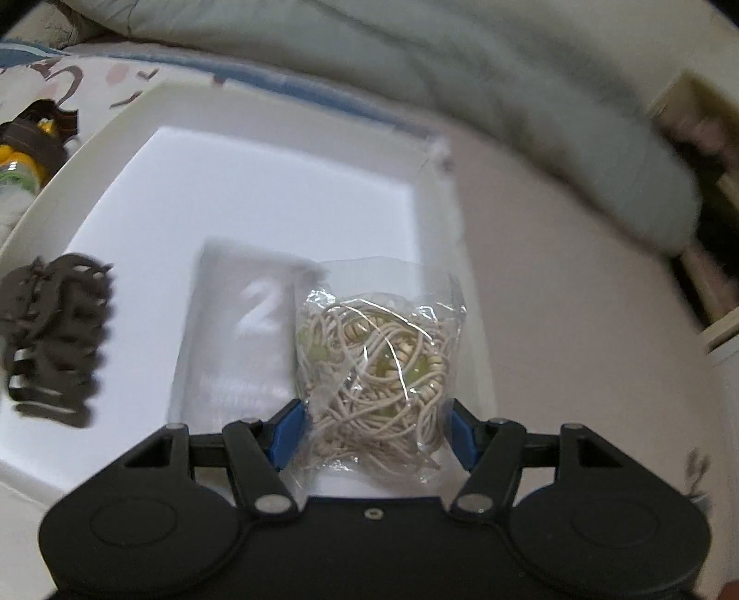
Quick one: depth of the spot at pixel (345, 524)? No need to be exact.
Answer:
Roughly 5 cm.
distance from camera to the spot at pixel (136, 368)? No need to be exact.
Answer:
Roughly 14 cm.
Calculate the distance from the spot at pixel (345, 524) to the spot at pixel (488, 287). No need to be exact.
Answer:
Roughly 31 cm.
